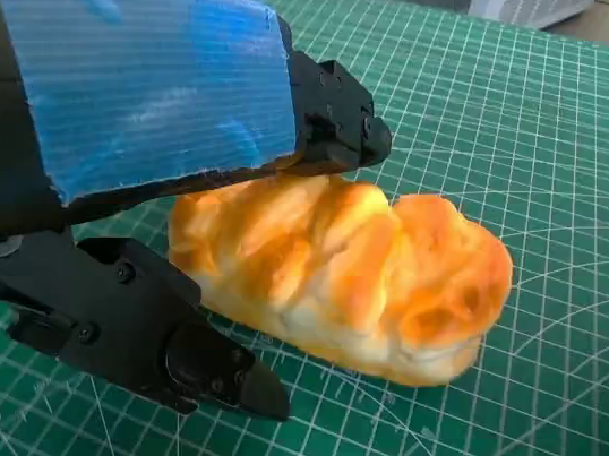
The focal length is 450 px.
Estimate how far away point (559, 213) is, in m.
0.19
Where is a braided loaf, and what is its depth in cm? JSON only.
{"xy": [345, 272], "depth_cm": 12.5}
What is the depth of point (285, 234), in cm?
13.3
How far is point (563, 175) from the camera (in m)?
0.20
